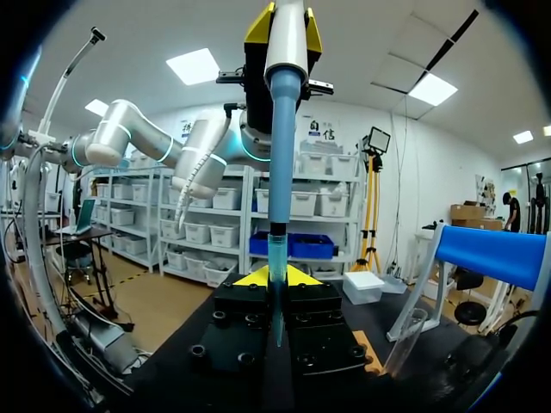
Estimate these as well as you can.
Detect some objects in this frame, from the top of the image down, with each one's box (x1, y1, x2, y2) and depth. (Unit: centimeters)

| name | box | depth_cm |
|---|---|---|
| white storage bin | [300, 152, 327, 176] | 182.5 |
| white storage bin | [328, 155, 357, 178] | 177.9 |
| white storage bin | [213, 188, 241, 210] | 190.2 |
| white storage bin | [256, 188, 269, 213] | 177.5 |
| white storage bin | [290, 191, 317, 216] | 172.2 |
| white storage bin | [319, 192, 349, 218] | 171.8 |
| white storage bin | [190, 198, 213, 208] | 196.7 |
| white storage bin | [160, 219, 186, 239] | 189.3 |
| white storage bin | [185, 223, 211, 244] | 189.4 |
| white storage bin | [210, 225, 239, 248] | 188.6 |
| blue plastic bin | [289, 234, 334, 259] | 170.0 |
| white storage bin | [125, 237, 147, 255] | 205.7 |
| white storage bin | [166, 250, 188, 270] | 193.9 |
| white storage bin | [204, 257, 238, 287] | 170.8 |
| white storage bin | [343, 271, 384, 305] | 45.3 |

